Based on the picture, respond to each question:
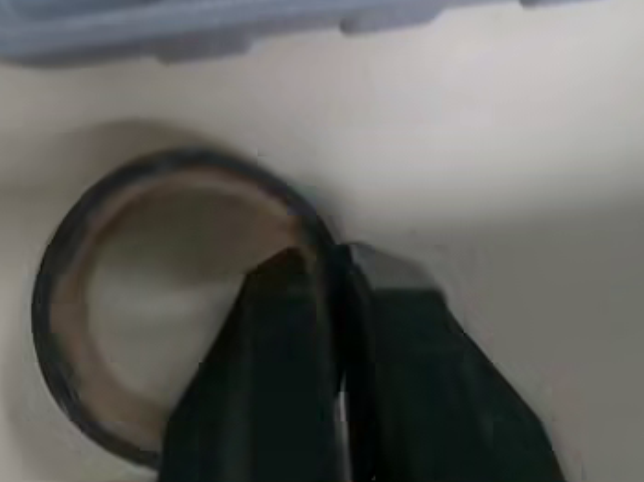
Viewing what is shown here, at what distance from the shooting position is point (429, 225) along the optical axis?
0.339ft

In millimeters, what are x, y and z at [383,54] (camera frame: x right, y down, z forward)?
(9, -26, 102)

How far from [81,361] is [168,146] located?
1.25 inches

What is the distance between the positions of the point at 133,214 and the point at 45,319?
0.02 metres

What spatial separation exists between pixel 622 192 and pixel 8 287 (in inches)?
3.48

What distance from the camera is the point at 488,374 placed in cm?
7.1

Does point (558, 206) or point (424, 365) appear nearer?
point (424, 365)

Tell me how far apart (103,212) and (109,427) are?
29 millimetres

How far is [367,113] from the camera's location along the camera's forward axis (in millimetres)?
102

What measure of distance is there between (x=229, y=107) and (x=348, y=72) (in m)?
0.02

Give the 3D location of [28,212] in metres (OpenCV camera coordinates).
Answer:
(-0.041, -0.004, 0.098)

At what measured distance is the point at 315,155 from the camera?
0.10 m

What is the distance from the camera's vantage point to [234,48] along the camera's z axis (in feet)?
0.31

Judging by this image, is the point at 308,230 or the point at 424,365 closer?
the point at 424,365

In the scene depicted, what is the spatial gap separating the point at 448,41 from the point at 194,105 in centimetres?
3.7

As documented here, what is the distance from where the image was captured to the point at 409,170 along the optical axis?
0.10m

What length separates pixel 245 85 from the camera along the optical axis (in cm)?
9.9

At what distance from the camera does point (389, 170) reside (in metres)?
0.10

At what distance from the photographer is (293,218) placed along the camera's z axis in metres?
0.10

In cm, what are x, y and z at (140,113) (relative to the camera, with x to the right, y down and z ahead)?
(-2.5, -1.8, 9.8)

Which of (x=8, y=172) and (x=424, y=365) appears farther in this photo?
(x=8, y=172)
